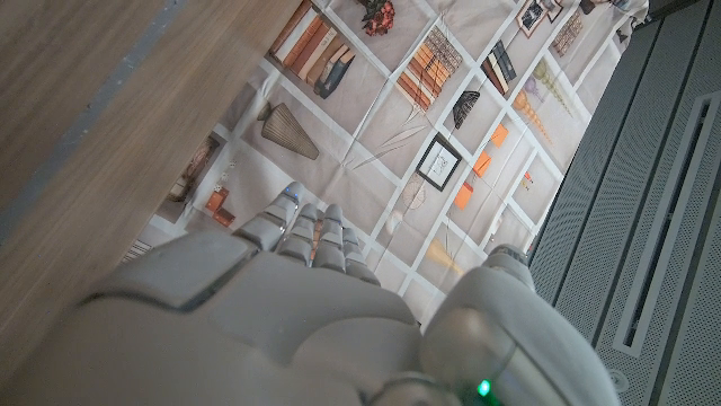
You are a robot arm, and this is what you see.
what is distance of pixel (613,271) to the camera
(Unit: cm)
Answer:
113.7 cm
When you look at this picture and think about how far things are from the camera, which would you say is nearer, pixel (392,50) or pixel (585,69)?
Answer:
pixel (392,50)
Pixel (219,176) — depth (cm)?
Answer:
49.1 cm
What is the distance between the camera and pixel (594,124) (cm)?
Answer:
154.1 cm
